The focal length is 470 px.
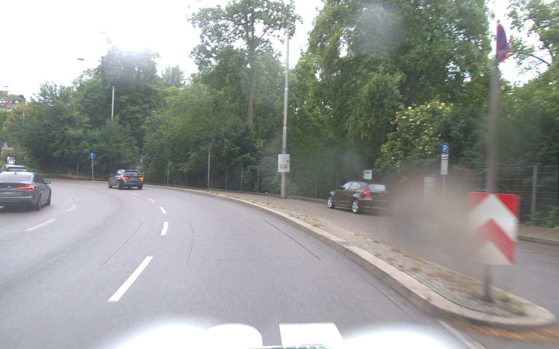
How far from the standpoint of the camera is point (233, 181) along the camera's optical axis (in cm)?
4633

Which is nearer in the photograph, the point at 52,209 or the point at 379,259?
the point at 379,259

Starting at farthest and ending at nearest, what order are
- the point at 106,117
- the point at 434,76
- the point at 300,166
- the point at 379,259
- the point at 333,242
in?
the point at 106,117 → the point at 300,166 → the point at 434,76 → the point at 333,242 → the point at 379,259

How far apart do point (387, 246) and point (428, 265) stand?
216 cm

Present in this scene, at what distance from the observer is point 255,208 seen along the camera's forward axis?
19400mm

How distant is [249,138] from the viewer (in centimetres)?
4147

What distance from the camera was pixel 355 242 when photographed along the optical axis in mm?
9491

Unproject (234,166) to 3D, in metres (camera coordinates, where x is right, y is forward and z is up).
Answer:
(-4.45, 41.87, 0.41)

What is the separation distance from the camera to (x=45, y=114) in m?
58.9

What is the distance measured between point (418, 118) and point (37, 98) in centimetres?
5291

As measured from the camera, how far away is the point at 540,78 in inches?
1976

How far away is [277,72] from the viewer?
5184 centimetres

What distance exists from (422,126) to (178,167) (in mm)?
30808

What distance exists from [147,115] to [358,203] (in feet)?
161

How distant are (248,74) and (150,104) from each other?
23421 millimetres

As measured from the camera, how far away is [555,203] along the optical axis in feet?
55.5

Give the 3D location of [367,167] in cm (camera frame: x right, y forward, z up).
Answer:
(517, 2909, 25)

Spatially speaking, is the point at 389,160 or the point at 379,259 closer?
the point at 379,259

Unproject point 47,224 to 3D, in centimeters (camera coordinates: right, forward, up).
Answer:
(-688, 1368, -148)

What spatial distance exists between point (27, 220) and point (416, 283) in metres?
13.3

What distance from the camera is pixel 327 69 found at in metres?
30.1

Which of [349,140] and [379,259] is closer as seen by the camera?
[379,259]

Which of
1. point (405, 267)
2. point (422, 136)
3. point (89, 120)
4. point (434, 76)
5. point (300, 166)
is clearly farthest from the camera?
point (89, 120)
